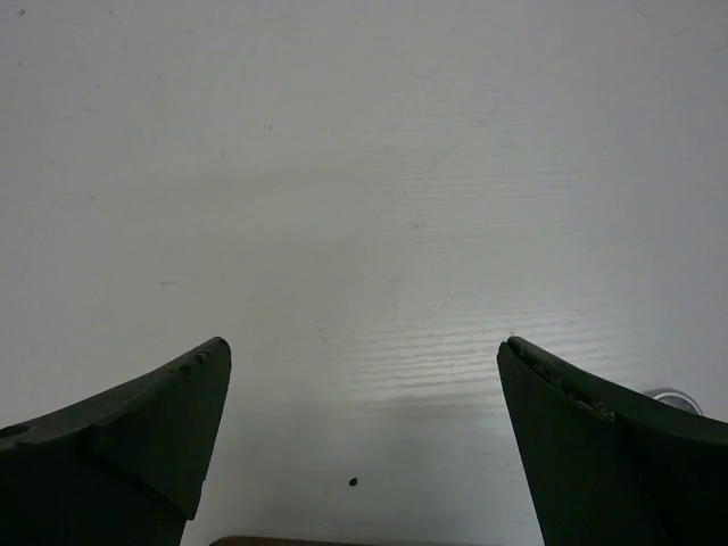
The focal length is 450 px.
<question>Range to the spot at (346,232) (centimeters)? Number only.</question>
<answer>25.7</answer>
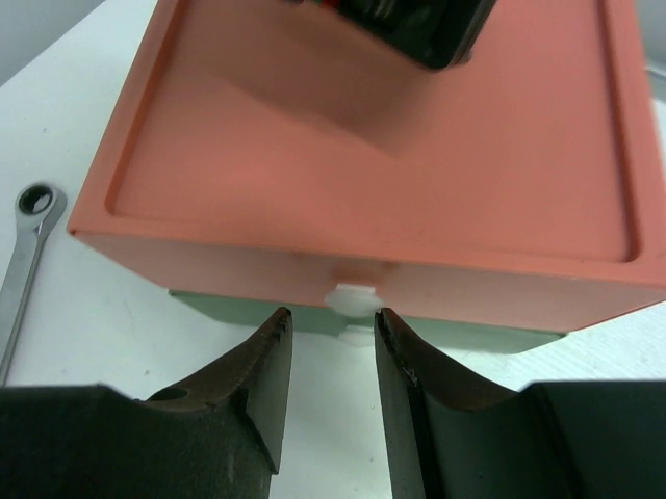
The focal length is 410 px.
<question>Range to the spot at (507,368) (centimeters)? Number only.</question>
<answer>24.5</answer>
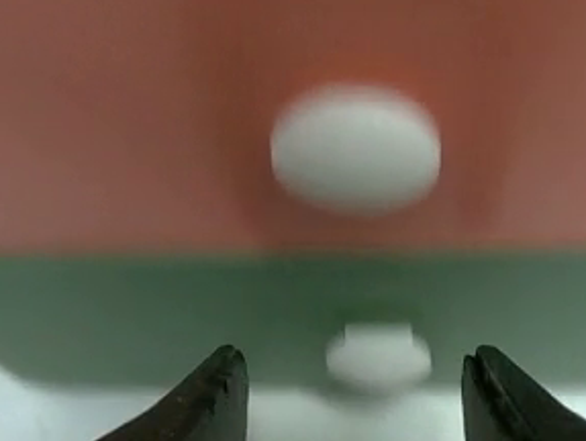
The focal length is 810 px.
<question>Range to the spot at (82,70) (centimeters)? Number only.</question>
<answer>9.7</answer>
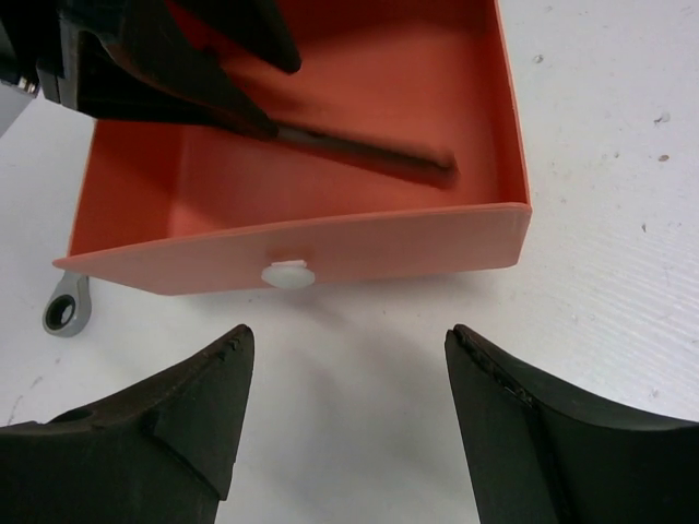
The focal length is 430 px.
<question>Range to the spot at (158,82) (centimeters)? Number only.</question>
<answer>12.8</answer>
